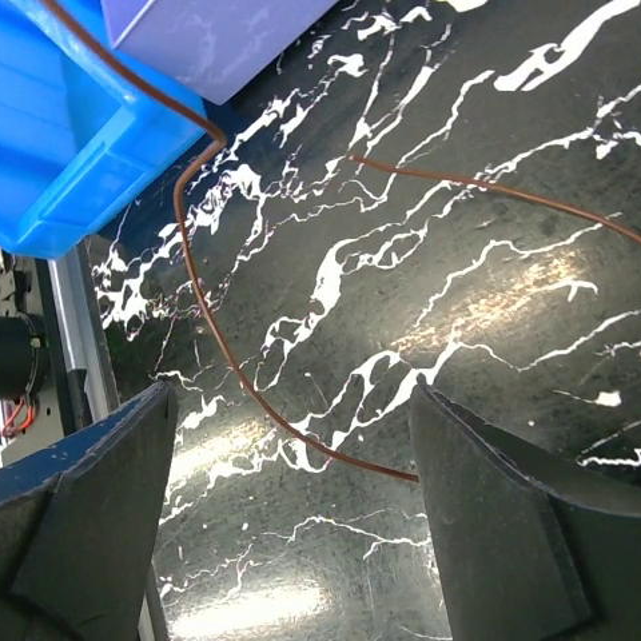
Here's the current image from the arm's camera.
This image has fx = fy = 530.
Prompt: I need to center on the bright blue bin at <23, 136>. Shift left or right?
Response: left

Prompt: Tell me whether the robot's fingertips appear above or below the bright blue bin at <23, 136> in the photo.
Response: below

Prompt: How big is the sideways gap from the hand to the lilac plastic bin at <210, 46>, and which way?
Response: 4.0 cm left

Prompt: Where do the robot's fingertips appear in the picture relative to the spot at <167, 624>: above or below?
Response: above

